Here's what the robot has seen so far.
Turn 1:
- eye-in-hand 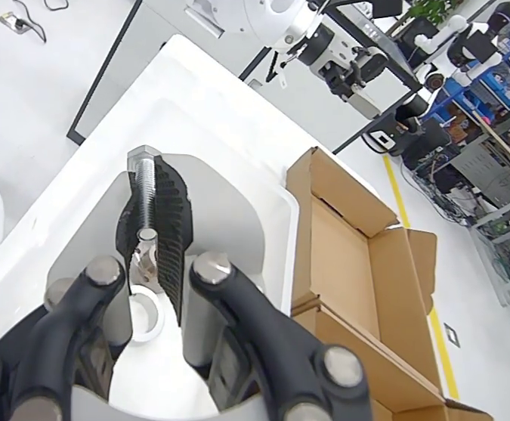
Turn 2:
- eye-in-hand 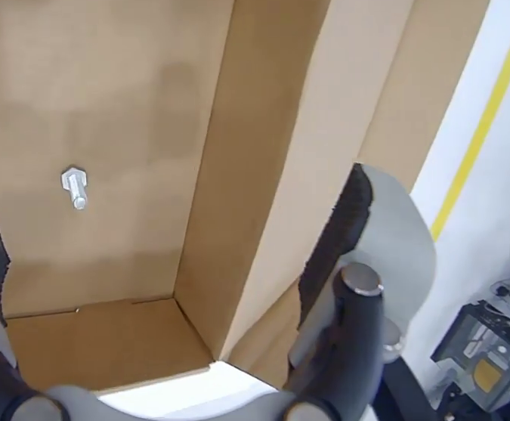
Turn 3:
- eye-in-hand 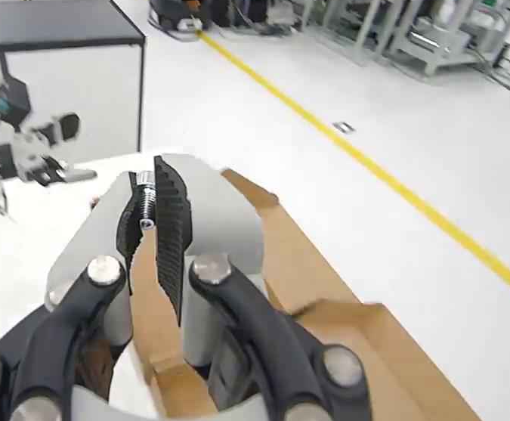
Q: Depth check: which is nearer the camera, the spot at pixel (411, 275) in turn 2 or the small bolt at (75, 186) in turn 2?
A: The spot at pixel (411, 275) in turn 2 is nearer the lens.
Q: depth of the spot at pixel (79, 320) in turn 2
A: Roughly 23cm.
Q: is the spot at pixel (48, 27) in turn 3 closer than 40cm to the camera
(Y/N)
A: N
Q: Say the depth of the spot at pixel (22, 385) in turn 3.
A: The camera is 6cm from the spot at pixel (22, 385) in turn 3.
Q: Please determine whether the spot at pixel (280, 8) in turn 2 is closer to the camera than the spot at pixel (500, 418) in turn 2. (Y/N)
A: Y
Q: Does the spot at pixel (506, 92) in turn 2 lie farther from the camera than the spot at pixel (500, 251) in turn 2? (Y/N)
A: N
